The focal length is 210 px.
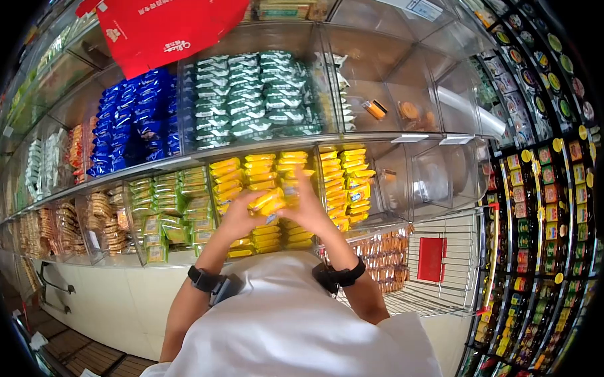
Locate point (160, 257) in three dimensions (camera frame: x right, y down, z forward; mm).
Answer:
(-435, 211, 493)

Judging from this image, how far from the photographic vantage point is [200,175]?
0.51 meters

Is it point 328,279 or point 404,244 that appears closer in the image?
point 328,279

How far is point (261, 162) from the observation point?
52.3 cm

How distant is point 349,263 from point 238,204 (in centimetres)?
23.1

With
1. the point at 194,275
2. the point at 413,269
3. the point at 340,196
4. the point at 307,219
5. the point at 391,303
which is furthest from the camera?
the point at 413,269

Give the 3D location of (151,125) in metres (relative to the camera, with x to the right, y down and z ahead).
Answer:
(-0.323, -0.139, 0.341)

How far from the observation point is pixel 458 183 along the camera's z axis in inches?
33.96

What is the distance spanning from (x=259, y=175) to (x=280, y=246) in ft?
0.68

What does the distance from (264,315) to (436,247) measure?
0.90 m

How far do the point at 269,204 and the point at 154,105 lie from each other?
349 millimetres

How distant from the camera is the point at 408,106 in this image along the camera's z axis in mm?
612

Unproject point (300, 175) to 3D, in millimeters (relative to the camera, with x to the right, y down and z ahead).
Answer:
(-4, -25, 397)

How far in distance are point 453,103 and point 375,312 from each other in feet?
2.39

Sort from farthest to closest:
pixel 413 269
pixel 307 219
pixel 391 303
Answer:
1. pixel 413 269
2. pixel 391 303
3. pixel 307 219

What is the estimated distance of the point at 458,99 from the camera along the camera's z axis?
544 mm

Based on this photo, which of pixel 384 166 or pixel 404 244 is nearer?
pixel 384 166

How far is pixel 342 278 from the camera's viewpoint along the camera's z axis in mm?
365

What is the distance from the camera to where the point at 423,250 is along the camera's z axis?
84.9 cm

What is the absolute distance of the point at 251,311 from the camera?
0.23 m

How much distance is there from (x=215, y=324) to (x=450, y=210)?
0.91 meters

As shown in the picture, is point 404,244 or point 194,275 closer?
point 194,275

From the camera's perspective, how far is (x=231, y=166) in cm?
50.9
